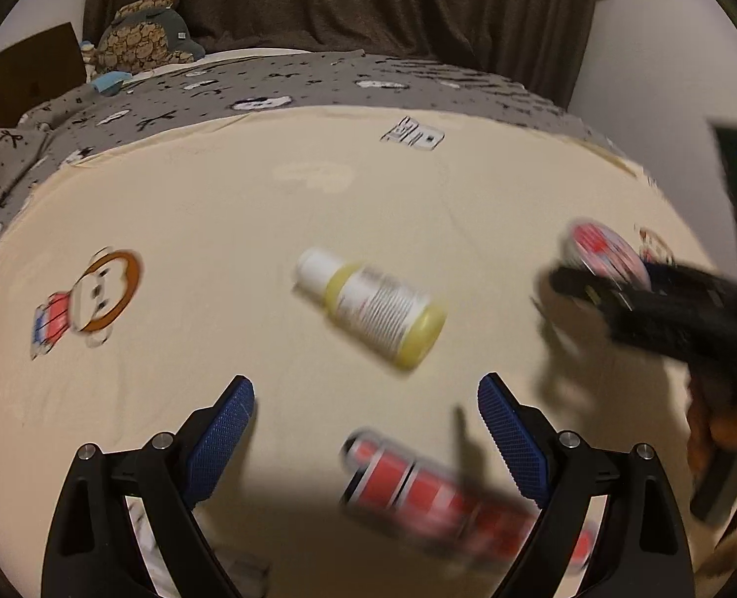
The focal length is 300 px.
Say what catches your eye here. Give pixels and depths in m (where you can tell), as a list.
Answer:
- stuffed toy (146, 38)
- small yellow bottle (375, 311): 0.141 m
- cream sheet (220, 215): 0.201 m
- red logo (446, 496): 0.105 m

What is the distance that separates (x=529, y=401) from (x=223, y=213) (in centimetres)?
23.4

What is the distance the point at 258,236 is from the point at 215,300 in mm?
55

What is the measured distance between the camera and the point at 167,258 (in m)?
0.173

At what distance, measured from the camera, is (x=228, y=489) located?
9.8 centimetres

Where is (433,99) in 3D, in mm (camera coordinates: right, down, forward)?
(108, -332, 420)

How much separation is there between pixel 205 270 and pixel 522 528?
0.222 metres

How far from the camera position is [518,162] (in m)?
0.303

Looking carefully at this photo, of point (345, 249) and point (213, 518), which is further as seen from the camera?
point (345, 249)

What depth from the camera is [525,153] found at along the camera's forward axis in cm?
32.7

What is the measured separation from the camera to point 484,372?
14.3cm

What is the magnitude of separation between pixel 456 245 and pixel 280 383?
142 mm

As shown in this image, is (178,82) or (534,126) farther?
(178,82)

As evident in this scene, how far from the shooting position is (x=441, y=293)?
0.172 metres

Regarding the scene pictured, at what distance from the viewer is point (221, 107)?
347 mm

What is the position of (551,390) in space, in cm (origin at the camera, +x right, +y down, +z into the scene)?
(9.9, 5.0, 13.8)

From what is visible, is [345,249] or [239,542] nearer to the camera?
[239,542]

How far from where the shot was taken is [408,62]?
2.377 feet
